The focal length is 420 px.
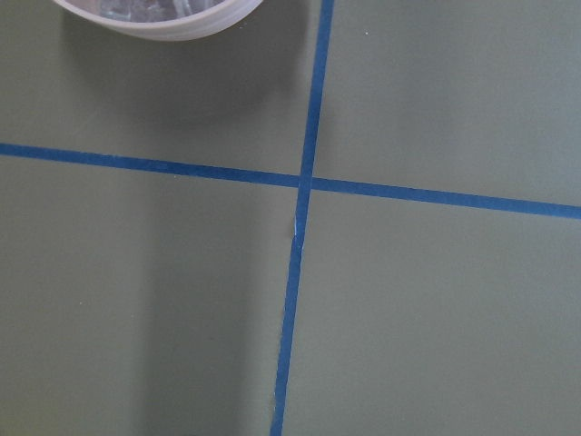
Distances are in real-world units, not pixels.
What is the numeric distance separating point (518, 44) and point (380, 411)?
32.1 centimetres

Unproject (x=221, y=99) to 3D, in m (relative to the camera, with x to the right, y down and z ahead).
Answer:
(-0.058, -0.097, 0.347)

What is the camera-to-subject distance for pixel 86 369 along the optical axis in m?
0.36

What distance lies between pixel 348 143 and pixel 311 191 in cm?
4.9

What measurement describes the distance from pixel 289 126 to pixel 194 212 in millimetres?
106

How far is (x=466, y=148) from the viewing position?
0.34 m

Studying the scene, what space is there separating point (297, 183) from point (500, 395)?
0.24 m

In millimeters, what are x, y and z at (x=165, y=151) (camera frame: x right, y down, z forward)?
(-105, -55, 351)

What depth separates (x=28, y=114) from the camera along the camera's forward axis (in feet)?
1.16

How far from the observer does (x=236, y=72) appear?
0.34 m

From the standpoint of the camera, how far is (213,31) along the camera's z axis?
0.932 feet

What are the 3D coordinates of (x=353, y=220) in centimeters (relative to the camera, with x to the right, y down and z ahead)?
(5.1, 0.3, 34.6)

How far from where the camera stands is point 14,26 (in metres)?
0.35

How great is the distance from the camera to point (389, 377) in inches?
13.81

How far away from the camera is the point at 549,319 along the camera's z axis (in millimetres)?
344

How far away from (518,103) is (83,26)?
0.36 metres

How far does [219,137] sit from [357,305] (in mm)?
181

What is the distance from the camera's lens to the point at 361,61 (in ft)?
1.12
